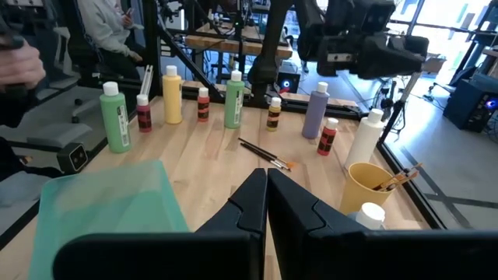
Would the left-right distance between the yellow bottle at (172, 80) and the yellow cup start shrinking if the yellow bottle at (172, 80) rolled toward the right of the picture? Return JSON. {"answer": "yes"}
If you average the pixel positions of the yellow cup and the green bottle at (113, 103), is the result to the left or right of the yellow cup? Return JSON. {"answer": "left"}
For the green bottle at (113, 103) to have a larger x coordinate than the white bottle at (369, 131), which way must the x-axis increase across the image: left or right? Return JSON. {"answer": "left"}
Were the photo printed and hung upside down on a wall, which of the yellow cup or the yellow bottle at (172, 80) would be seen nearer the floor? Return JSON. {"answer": "the yellow bottle"}
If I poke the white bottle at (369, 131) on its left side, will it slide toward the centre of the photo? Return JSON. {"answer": "no"}
